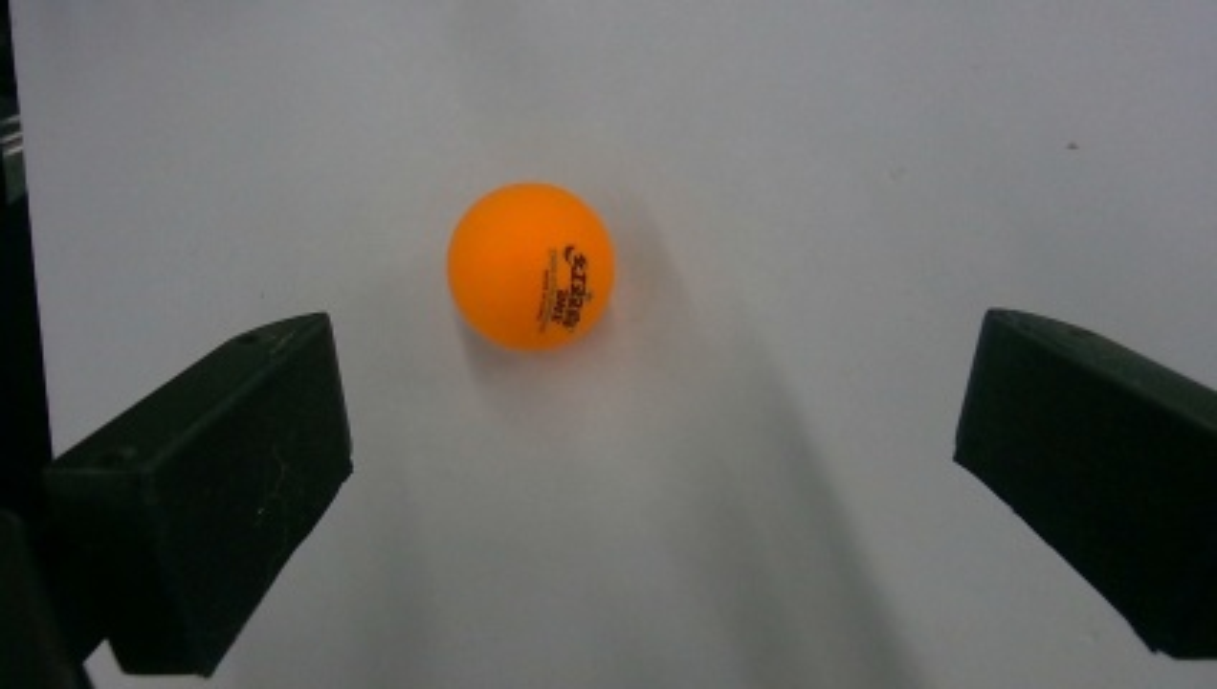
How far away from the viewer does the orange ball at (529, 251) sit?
5.2 inches.
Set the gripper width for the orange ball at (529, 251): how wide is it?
I'd say 1.5 inches.
